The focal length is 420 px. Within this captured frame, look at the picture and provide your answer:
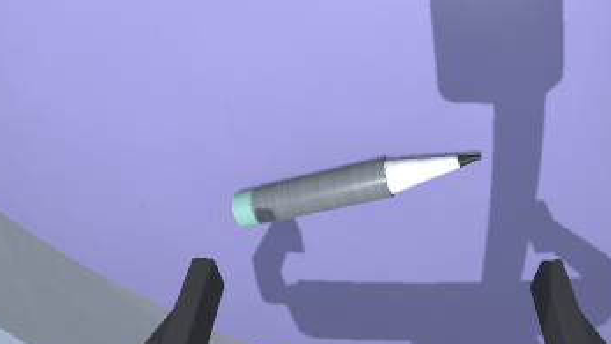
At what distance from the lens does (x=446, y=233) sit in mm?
199

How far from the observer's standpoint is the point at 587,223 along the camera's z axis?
18.0 centimetres

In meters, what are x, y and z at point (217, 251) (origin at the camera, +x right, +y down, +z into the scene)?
(-0.052, 0.046, 0.237)

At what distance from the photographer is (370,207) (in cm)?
19.6

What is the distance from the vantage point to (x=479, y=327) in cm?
25.0

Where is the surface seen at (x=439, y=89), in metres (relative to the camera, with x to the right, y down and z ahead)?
(0.051, -0.032, 0.152)

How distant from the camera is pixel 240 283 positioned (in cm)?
25.4

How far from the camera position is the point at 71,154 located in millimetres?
210

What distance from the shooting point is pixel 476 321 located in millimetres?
246

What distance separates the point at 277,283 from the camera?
0.247m
